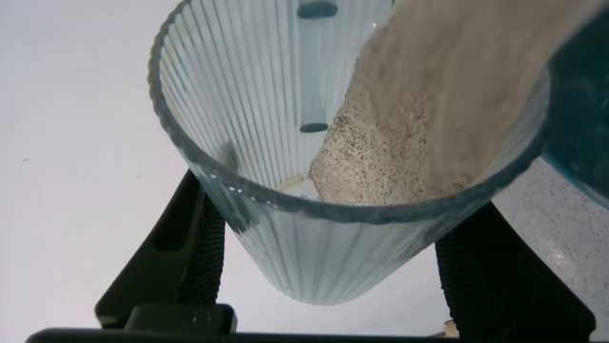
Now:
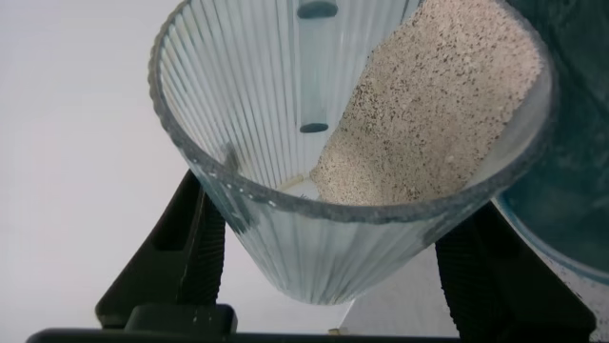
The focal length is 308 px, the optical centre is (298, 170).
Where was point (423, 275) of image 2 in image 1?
hidden
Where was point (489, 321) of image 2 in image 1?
on the gripper
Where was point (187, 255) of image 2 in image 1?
on the gripper
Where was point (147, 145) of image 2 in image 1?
hidden
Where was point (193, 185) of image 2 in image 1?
on the gripper
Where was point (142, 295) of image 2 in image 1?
on the gripper
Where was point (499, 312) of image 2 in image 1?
on the gripper
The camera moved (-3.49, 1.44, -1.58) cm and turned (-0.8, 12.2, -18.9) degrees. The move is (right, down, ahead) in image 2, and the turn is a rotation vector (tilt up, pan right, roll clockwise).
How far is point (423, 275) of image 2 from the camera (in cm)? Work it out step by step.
Same point in image 1: hidden, so can't triangulate
Depth ≈ 46.2 cm
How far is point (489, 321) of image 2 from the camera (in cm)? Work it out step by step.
Same point in image 1: it moves with the camera, so can't triangulate
Depth ≈ 7.5 cm
